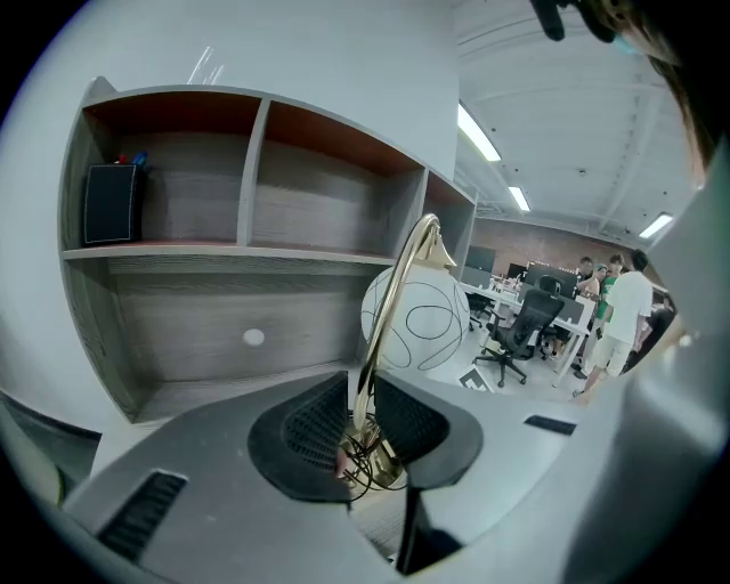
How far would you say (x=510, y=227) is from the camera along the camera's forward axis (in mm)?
3735

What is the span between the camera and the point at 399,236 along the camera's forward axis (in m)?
0.36

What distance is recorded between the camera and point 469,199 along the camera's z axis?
0.39 meters

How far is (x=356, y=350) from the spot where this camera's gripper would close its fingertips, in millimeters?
429

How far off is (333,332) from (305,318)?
0.304 ft

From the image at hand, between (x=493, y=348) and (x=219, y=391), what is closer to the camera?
(x=219, y=391)

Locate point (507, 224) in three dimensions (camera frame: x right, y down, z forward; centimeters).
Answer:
(394.8, -180.8, 378.5)

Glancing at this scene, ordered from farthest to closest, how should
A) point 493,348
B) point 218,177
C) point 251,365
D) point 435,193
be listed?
1. point 493,348
2. point 435,193
3. point 251,365
4. point 218,177

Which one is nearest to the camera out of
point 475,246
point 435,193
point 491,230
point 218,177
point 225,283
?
point 218,177

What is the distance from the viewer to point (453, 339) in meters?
0.15

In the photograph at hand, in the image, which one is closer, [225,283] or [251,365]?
[225,283]

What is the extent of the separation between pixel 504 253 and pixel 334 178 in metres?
5.44

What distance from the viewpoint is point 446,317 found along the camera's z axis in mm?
147

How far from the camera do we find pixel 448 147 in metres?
0.47

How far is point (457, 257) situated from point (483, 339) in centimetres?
225.9

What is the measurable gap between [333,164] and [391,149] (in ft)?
0.43

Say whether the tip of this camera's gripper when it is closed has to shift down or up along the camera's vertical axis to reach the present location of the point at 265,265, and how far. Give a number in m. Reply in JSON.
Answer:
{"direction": "up", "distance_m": 0.099}

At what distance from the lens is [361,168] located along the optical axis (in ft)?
1.12

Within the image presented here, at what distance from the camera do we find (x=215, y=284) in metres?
0.27

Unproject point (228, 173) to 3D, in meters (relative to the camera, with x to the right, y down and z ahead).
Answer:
(-0.238, -0.203, 0.221)

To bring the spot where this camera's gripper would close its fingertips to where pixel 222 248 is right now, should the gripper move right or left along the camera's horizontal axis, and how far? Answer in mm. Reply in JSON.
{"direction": "left", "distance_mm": 173}

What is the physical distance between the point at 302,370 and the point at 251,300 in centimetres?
23.1

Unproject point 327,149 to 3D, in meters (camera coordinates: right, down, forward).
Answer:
(-0.069, -0.267, 0.272)

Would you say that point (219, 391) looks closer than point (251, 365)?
Yes

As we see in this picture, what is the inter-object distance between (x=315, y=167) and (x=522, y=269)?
16.821 ft

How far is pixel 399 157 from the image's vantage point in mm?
268

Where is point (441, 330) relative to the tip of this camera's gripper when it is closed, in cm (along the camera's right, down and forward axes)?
(6.2, -1.7, 3.5)
